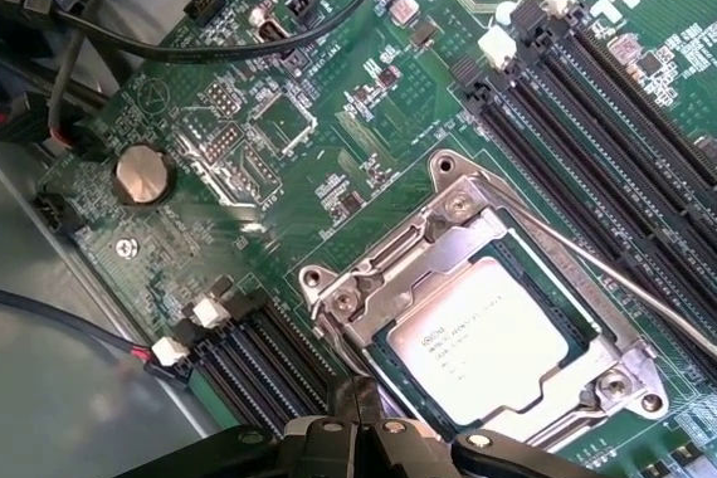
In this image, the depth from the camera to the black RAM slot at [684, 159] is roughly 0.137 m.
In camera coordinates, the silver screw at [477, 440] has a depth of 0.102 m.
